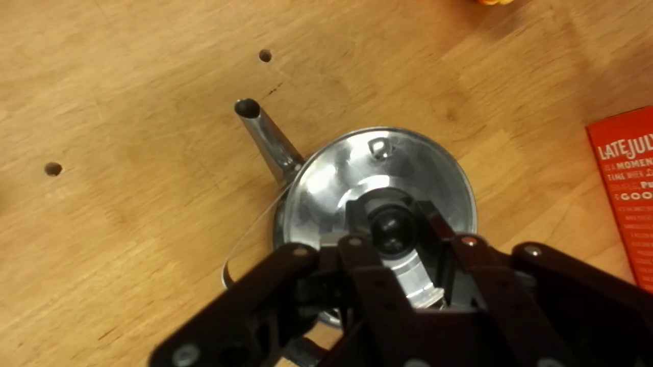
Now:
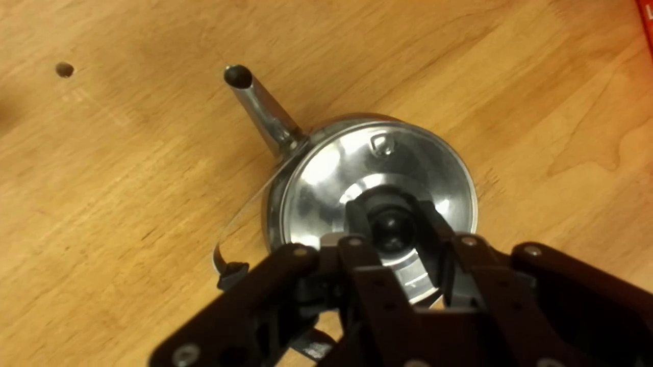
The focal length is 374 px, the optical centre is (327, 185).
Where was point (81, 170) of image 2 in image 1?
[51, 265]
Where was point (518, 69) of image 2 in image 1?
[481, 195]
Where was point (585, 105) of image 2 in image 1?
[544, 232]
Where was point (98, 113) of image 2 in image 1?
[78, 211]
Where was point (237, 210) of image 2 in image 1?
hidden
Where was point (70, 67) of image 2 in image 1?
[59, 167]
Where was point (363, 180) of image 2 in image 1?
moved
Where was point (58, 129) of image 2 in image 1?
[36, 224]
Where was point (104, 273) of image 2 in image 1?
out of view
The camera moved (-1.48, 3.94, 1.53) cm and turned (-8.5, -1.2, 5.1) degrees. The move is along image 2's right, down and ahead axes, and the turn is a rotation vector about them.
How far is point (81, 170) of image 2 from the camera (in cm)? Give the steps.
Match in image 1: (51, 265)
Lens distortion: small
Without the rotation = (51, 265) rotated by (8.5, 1.2, -5.1) degrees = (75, 230)
Disparity in y = 230 − 170 = 60 px
Pixels from centre = 230 − 185 = 45 px
Depth = (focal length × move down − pixels from centre × move ahead) ÷ disparity = (374 × 3.94 − 45 × 1.53) ÷ 60 = (1473.56 − 68.85) ÷ 60 = 1404.71 ÷ 60 = 23.4 cm
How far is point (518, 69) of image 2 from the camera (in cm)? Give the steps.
Match in image 1: (481, 195)
Lens distortion: small
Without the rotation = (481, 195) rotated by (8.5, 1.2, -5.1) degrees = (490, 125)
Disparity in y = 125 − 69 = 56 px
Pixels from centre = 125 − 185 = -60 px
Depth = (focal length × move down − pixels from centre × move ahead) ÷ disparity = (374 × 3.94 − (-60) × 1.53) ÷ 56 = (1473.56 − (-91.8)) ÷ 56 = 1565.36 ÷ 56 = 28.0 cm
